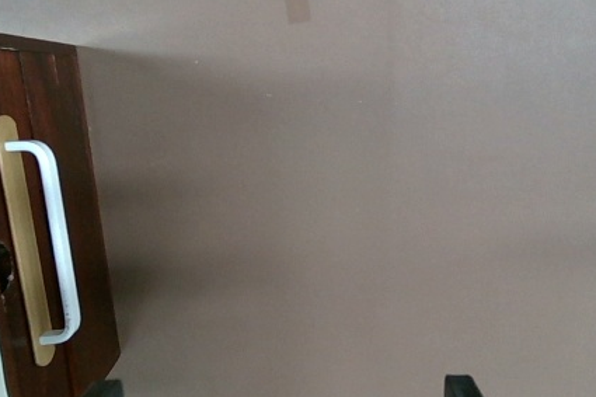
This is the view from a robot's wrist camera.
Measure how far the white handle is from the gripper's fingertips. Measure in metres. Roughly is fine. 0.34
